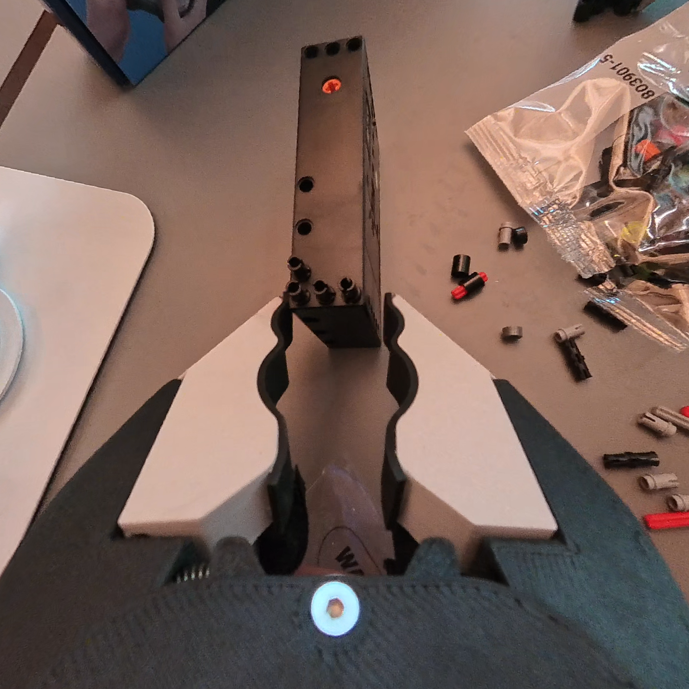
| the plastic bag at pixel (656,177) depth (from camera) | 0.15 metres. |
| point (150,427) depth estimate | 0.08 metres. |
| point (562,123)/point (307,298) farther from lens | Point (562,123). |
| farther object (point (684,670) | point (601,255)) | Point (601,255). |
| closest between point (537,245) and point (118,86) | Point (537,245). |
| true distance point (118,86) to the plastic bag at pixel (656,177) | 0.29 metres. |
